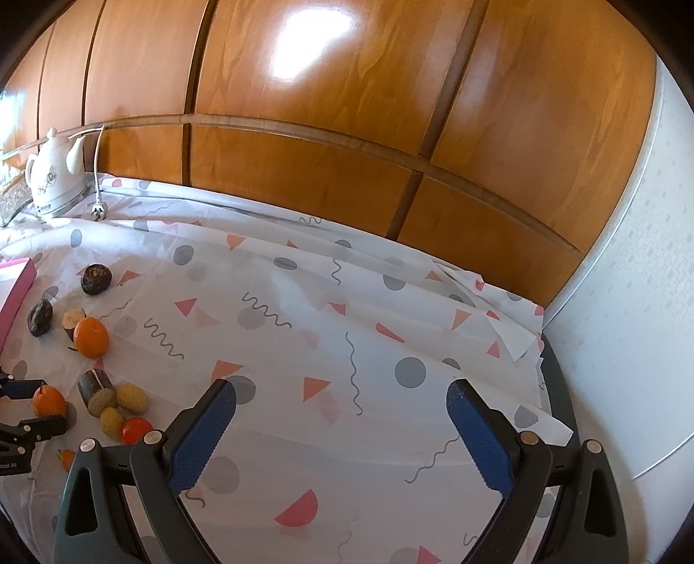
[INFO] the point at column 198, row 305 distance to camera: 0.27m
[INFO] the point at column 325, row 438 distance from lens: 0.20m
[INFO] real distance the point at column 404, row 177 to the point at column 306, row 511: 0.41m
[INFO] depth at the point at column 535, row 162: 0.28m
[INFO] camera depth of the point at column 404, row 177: 0.35m
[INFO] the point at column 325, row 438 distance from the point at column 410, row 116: 0.39m
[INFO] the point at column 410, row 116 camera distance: 0.29m
